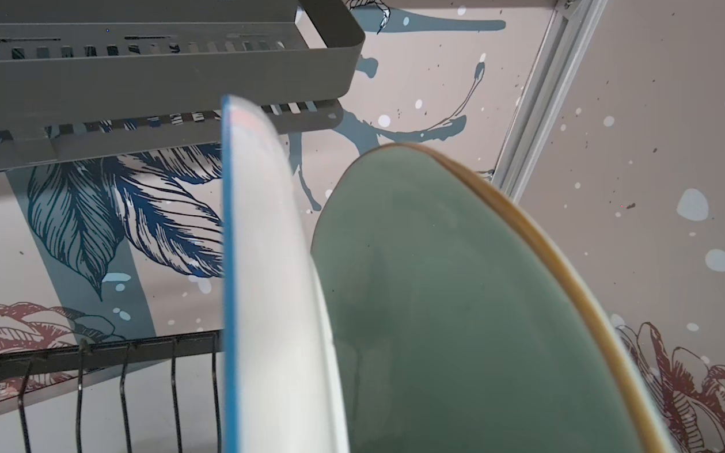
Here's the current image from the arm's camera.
(1) The spot at pixel x=469, y=29 or the spot at pixel x=293, y=446, which one's closer? Use a full sentence.
Solution: Of the spot at pixel x=293, y=446 and the spot at pixel x=469, y=29, the one in front from the camera's view is the spot at pixel x=293, y=446.
(2) From this vantage point, how far off is the spot at pixel x=150, y=282? Measure in centimeters. Use a full sentence.
Solution: The range from the camera to the spot at pixel x=150, y=282 is 44.9 cm.
(3) which of the spot at pixel x=188, y=103 and the spot at pixel x=360, y=14 does the camera see from farther away
Use a full sentence.
Solution: Of the spot at pixel x=188, y=103 and the spot at pixel x=360, y=14, the one with the larger depth is the spot at pixel x=360, y=14.
